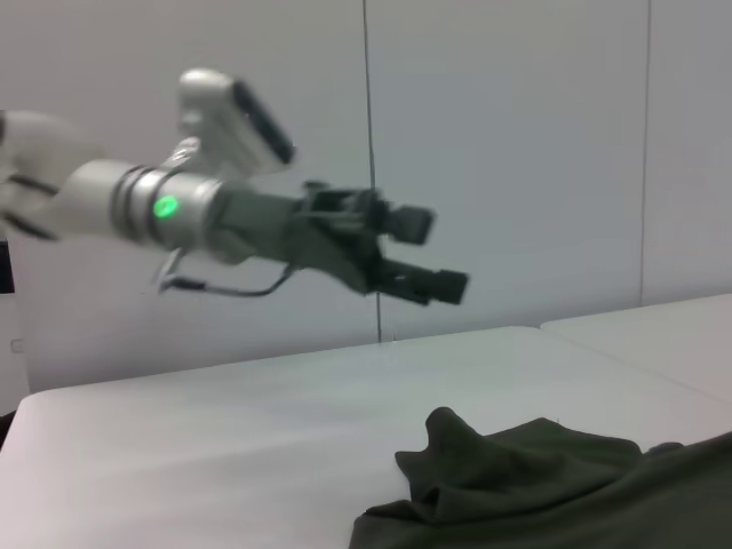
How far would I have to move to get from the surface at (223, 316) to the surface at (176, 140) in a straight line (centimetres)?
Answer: ~20.9 cm
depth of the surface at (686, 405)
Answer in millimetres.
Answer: It's about 610 mm away.
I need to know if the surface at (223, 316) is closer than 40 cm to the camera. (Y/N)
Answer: N
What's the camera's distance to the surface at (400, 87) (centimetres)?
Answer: I'd estimate 84.5 cm.
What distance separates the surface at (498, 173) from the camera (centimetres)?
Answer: I'd say 90.1 cm.
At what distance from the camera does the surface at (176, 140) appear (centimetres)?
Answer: Close to 77.5 cm.
